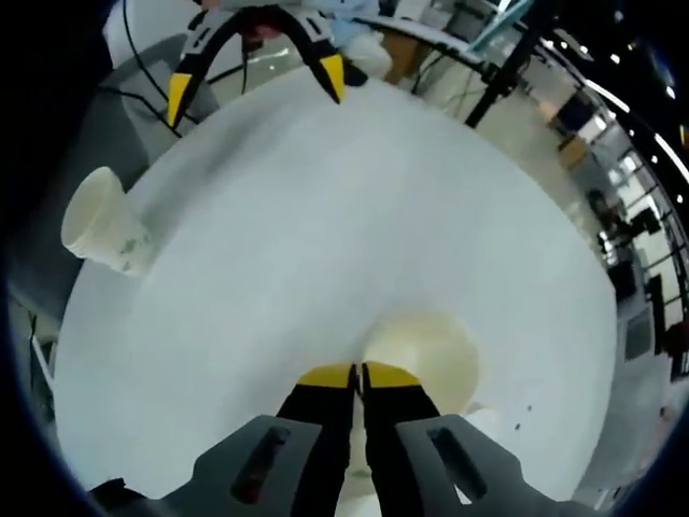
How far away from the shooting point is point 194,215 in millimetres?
191

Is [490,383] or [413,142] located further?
[413,142]

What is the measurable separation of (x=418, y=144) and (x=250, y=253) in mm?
284

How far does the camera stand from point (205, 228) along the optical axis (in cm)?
18.9

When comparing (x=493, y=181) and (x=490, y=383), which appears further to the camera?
(x=493, y=181)

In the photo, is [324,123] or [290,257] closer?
[290,257]

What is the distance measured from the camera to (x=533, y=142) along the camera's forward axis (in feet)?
8.927

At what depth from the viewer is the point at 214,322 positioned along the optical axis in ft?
0.538

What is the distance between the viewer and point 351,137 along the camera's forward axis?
0.281 m

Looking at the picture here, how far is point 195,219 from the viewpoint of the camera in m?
0.190

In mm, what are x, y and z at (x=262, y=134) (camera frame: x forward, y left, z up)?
(250, 124, 169)

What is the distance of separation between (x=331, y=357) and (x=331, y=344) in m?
0.011

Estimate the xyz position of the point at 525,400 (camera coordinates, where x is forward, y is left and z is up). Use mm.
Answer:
(202, -229, -186)

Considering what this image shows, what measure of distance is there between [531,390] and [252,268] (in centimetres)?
37.6

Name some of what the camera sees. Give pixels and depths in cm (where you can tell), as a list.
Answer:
- white table (345,205): 23.6 cm
- lone cup (102,223)

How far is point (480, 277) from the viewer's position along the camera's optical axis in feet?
0.811

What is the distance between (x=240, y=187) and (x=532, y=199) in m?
0.517

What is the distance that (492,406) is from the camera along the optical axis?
191 millimetres
